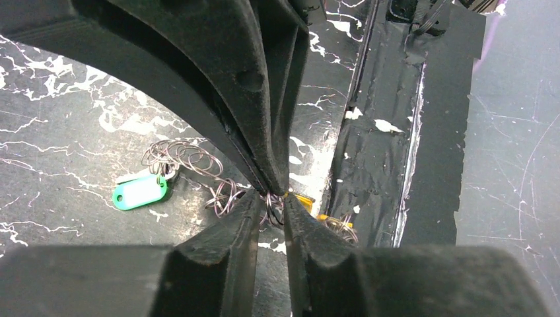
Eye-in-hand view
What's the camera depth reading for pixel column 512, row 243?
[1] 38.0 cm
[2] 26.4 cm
2
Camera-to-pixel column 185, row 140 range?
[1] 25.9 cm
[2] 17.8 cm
1
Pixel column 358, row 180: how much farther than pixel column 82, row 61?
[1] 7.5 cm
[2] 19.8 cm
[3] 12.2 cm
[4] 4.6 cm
2
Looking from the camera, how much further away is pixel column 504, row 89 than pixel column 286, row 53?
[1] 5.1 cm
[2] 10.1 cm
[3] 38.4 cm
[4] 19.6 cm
4
